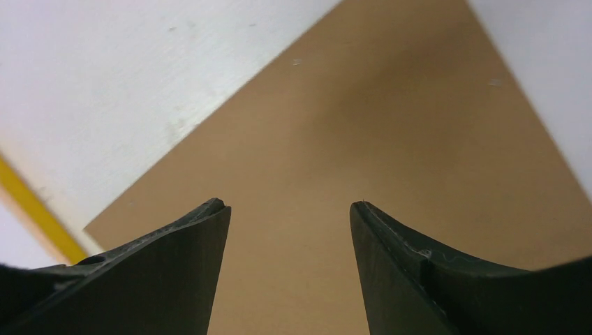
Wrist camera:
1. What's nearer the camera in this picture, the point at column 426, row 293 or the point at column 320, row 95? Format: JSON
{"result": "point at column 426, row 293"}
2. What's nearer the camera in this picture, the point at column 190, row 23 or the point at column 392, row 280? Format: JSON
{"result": "point at column 392, row 280"}
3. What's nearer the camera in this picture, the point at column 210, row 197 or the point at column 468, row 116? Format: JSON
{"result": "point at column 468, row 116"}
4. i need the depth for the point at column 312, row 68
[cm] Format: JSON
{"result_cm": 23.7}
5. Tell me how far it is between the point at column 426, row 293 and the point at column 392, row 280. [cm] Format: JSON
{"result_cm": 2.2}
